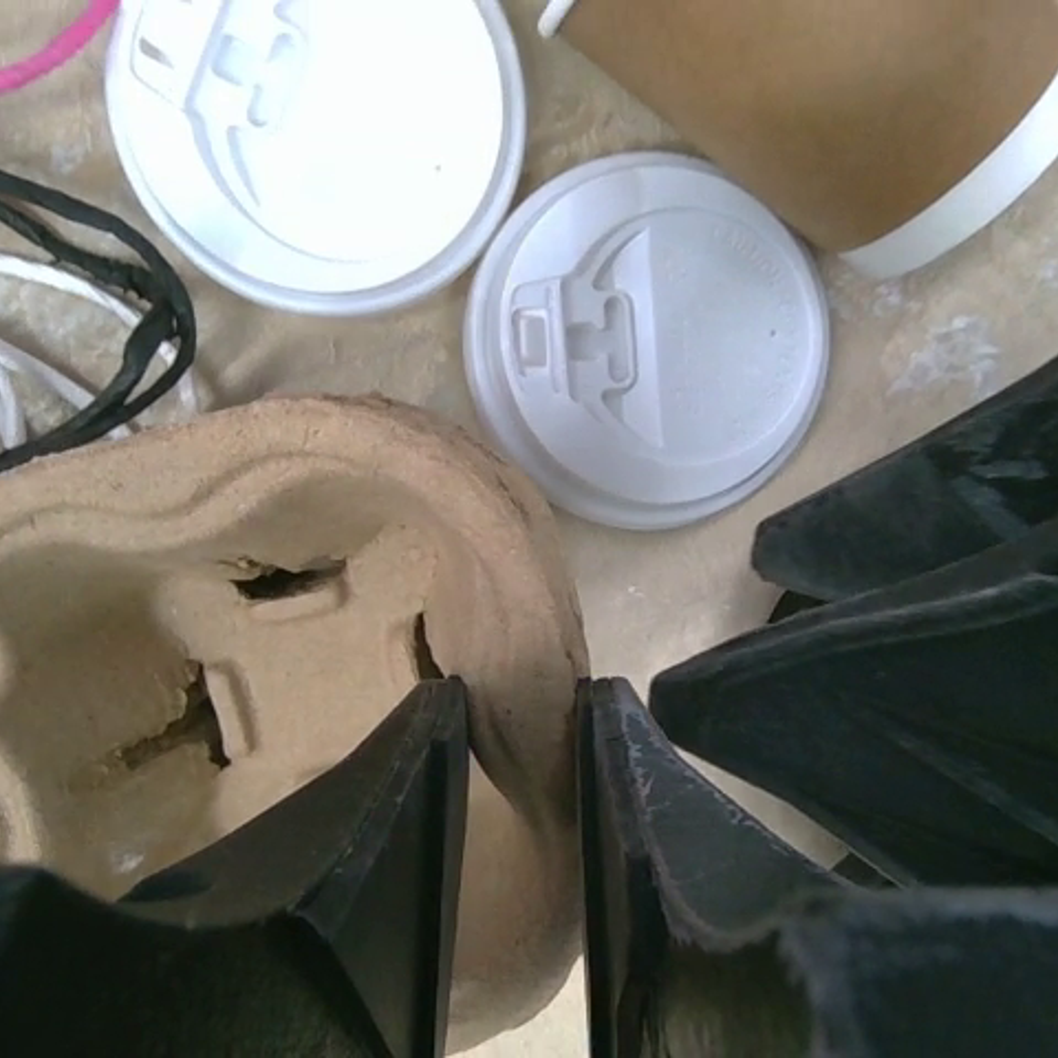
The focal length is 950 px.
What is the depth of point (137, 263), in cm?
22.1
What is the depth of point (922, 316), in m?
0.250
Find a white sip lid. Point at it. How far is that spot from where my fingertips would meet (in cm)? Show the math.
Where the fingertips would meet: pixel (528, 699), depth ≈ 14.8 cm
White sip lid: pixel (314, 120), depth ≈ 20.0 cm
Forward = object depth − fingertip depth = 20.0 − 14.8 = 5.2 cm
Right of the fingertips ≈ -4.8 cm
Down from the fingertips ≈ -11.4 cm
Distance = √(forward² + right² + down²) = √(5.2² + (-4.8)² + (-11.4)²) = 13.4 cm
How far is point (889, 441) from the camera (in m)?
0.253
